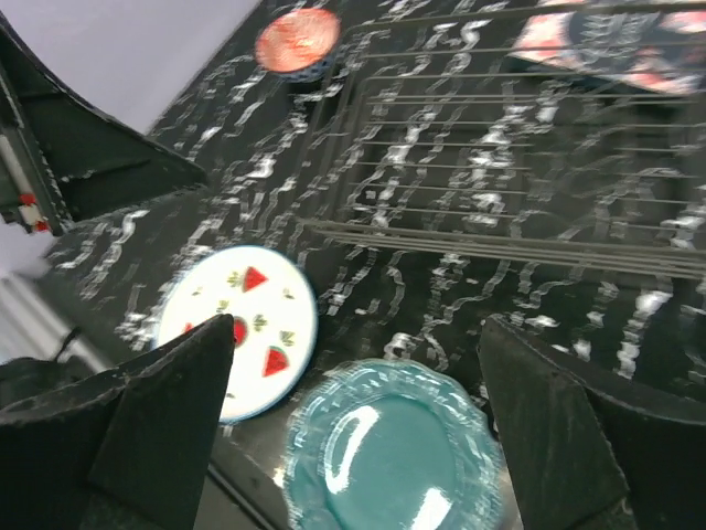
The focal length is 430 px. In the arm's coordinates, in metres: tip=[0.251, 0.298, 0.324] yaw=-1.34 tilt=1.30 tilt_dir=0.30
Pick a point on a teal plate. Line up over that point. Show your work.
Teal plate: at (393, 449)
Where the gripper would land: (443, 412)
Gap right in the picture ≈ -0.052 m
Gap up in the picture ≈ -0.032 m
Picture right, in the arm's axes = (cos(yaw), sin(yaw)) = (cos(-1.34), sin(-1.34)) = (0.229, -0.973)
Picture up, in the arm's axes = (-sin(yaw), cos(yaw)) = (0.973, 0.229)
Move = gap right × picture right + gap up × picture up = -0.052 × (0.229, -0.973) + (-0.032) × (0.973, 0.229) = (-0.043, 0.043) m
Target = tip + move = (0.251, 0.298) + (-0.043, 0.043) = (0.208, 0.341) m
Distance to move = √((-0.043)² + 0.043²) = 0.061 m
Lined up to begin with (within 0.02 m)? 0.061 ≥ 0.02, so no
